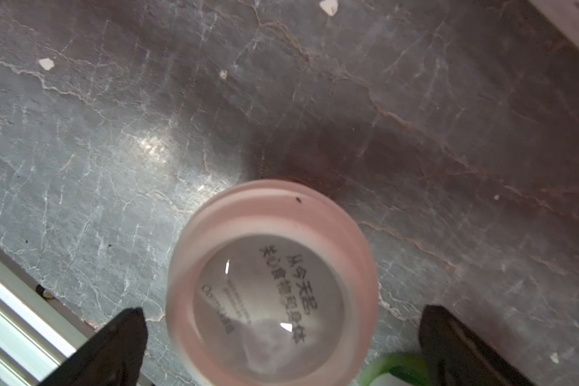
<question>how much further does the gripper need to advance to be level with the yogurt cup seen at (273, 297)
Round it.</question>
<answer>Looks like 0.01m.</answer>
